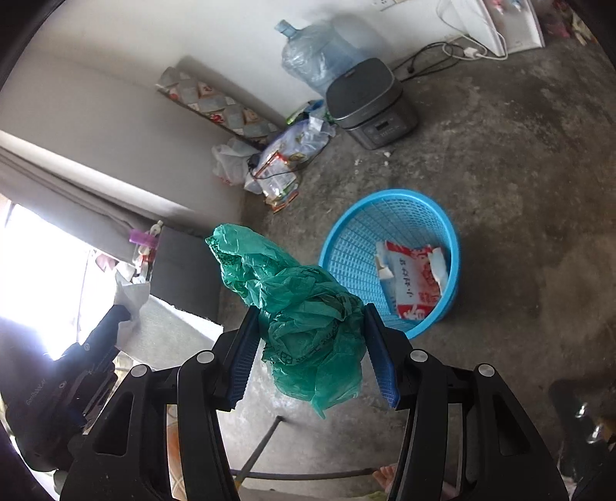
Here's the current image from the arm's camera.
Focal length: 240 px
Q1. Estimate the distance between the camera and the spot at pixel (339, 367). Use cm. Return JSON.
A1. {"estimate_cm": 9.2}

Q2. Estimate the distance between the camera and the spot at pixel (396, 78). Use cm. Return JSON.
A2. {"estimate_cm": 47.2}

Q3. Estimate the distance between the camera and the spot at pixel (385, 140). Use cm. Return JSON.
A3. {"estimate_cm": 62.3}

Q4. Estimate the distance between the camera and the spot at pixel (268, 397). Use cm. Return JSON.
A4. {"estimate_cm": 72.3}

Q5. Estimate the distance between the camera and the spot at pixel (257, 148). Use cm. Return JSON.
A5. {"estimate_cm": 120.6}

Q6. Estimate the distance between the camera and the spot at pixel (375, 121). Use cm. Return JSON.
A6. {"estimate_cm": 55.8}

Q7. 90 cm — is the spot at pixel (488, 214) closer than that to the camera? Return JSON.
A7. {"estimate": true}

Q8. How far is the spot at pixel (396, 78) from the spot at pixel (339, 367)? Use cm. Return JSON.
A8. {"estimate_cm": 66.7}

